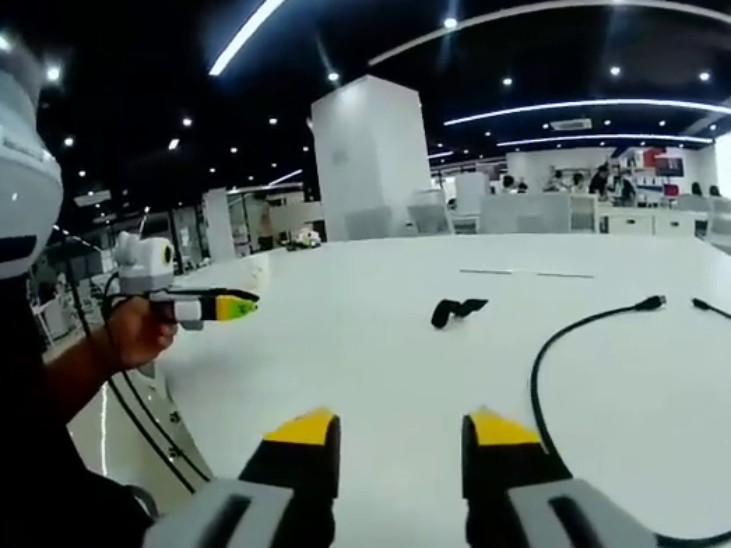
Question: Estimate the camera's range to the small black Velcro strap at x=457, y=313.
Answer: ~0.37 meters

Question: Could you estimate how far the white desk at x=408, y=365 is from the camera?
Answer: ~0.28 meters

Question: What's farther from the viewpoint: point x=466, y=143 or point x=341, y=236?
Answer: point x=466, y=143

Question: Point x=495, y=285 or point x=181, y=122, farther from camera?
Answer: point x=181, y=122

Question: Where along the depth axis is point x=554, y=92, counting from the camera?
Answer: ~3.35 meters

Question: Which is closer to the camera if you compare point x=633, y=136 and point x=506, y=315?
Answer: point x=506, y=315

